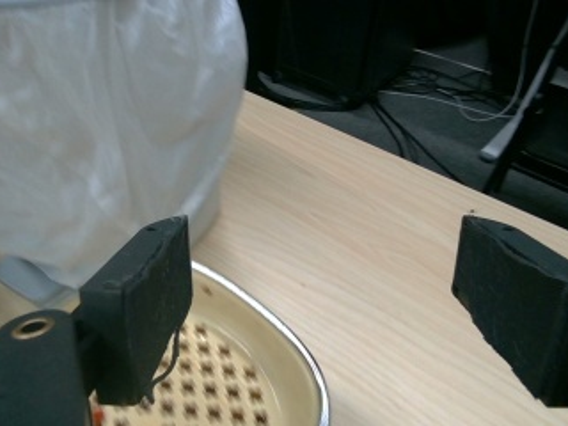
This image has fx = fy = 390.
> Given 40 cm, is the point at x=82, y=55 nearer the camera than that?
yes
> Measure how far the point at x=78, y=31 and the liner @ x=64, y=125 are from each other. Give it in centimetres. No need to be exact.
Between the point at x=78, y=31 and the liner @ x=64, y=125, the distance is 5 cm.
> From this vantage point, how far off is the liner @ x=64, y=125, in centimetres? No need to be exact.
Along the camera's viewing axis, the liner @ x=64, y=125 is 21 cm out.
> Tell me which of the point at x=78, y=31 and the point at x=323, y=91 sits nearer to the lens.
Of the point at x=78, y=31 and the point at x=323, y=91, nearest the camera position is the point at x=78, y=31.
> Could you estimate how far the point at x=134, y=25 is from the camera, in centimetres? No need to be exact.
By my estimate, the point at x=134, y=25 is 21 cm from the camera.
> Need depth of the point at x=295, y=252 from the camera. Give it in centimetres. No need to be exact.
Seen from the camera, the point at x=295, y=252 lies at a depth of 39 cm.
